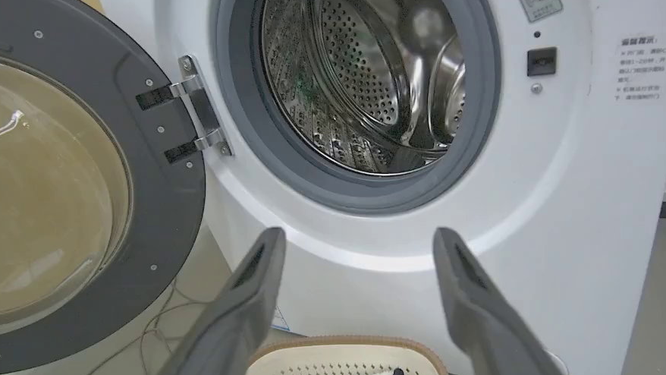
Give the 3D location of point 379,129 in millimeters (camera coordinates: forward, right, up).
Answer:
(839, 104, 129)

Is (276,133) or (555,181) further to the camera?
(276,133)

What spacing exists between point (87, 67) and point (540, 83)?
0.468 metres

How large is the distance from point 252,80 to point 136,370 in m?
0.684

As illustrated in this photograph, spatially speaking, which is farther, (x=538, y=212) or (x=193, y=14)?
(x=193, y=14)

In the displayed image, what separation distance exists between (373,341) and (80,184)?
406 millimetres

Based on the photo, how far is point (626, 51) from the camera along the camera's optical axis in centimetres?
26.4

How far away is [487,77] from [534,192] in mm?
124

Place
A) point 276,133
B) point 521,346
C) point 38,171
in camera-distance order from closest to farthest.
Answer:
point 521,346
point 38,171
point 276,133

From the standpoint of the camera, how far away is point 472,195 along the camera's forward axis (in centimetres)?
40.2

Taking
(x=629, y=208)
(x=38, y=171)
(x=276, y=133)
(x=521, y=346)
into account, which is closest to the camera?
(x=521, y=346)

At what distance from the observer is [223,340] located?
0.073m

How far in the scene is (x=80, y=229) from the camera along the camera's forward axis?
426 millimetres

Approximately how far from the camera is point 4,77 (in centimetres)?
38.2

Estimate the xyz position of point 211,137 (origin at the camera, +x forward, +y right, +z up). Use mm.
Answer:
(527, -167, 69)

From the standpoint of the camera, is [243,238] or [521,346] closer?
[521,346]

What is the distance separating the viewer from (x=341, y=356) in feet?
1.733

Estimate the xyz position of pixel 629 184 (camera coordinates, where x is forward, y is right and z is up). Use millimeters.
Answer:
(304, 255, 4)

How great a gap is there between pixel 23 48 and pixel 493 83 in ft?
1.554

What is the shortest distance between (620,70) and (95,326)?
653mm

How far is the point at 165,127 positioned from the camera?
0.488m

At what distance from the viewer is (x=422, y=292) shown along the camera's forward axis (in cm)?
48.9

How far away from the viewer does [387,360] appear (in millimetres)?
505
